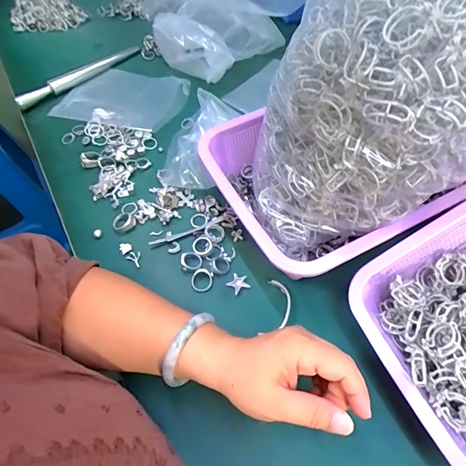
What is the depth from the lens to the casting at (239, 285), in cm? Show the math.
Opposite edges: (227, 286), (246, 275)
Actual span across the line of sight ≈ 2.5 cm
Span in pixels = √((246 - 227)² + (286 - 275)²) = 22 px
Focal length ≈ 360 px
Distance from the camera = focal length × actual span / span in pixels = 360 × 2.5 / 22 = 40.9 cm
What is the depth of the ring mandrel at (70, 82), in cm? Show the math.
Opposite edges: (17, 104), (139, 46)
Actual span across the line of sight ≈ 23.1 cm
Span in pixels = √((139 - 17)² + (104 - 46)²) = 135 px
Distance from the camera = focal length × actual span / span in pixels = 360 × 23.1 / 135 = 61.6 cm
